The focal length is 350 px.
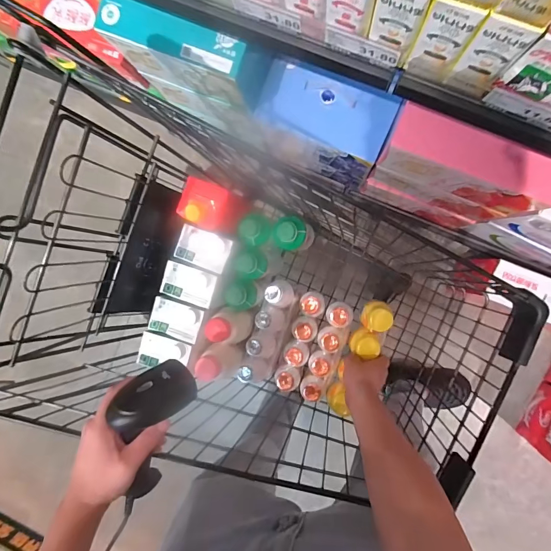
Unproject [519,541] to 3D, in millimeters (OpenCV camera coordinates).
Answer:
(808, 882, 1172)

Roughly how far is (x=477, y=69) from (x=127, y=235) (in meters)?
0.49

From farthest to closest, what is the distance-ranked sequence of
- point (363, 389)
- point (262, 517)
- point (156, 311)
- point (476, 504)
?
point (476, 504)
point (156, 311)
point (363, 389)
point (262, 517)

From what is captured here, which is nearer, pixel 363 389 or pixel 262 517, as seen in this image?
pixel 262 517

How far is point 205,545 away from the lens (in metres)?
0.43

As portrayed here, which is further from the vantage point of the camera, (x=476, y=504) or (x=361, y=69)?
(x=476, y=504)

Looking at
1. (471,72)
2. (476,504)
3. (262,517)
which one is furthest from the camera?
(476,504)

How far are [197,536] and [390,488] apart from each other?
256 mm

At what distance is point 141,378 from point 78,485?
12.0cm

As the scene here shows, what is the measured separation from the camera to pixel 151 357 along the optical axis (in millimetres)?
602

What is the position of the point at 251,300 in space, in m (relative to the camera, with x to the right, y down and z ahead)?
(-0.042, 0.043, 0.622)

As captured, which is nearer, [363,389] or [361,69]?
[361,69]

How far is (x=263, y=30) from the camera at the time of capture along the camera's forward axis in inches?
18.12

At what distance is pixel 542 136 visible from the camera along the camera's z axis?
0.43 m

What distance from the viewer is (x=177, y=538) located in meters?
0.46

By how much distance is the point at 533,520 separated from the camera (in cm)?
117.6

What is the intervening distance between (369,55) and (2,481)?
2084mm

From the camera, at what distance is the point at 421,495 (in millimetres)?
349

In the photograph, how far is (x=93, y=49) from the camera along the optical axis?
2.336 ft

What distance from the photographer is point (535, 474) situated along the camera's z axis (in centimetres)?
114.9

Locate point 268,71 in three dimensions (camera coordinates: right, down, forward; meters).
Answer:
(-0.015, -0.406, 0.704)

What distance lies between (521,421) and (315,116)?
1149 millimetres

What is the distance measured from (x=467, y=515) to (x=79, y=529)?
1259mm
